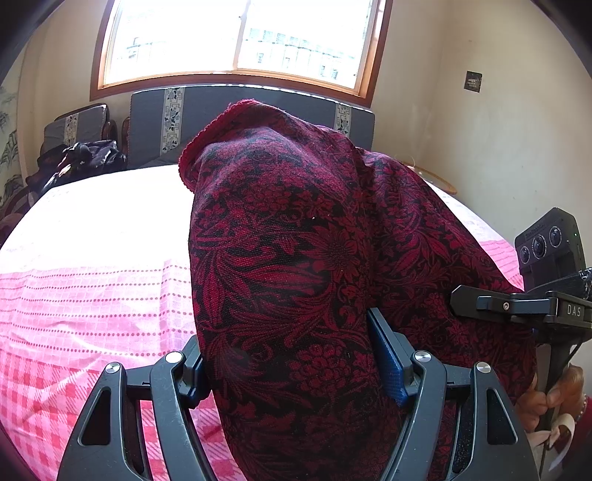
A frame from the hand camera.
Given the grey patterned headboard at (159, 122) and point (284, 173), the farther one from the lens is the grey patterned headboard at (159, 122).
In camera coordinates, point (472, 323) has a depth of 11.9 centimeters.
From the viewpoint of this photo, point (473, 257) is 12.8 centimeters away.
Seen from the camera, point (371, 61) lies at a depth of 96.3 centimeters.
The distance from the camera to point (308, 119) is 96.5 centimeters.
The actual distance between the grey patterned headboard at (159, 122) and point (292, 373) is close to 118.3 centimeters.
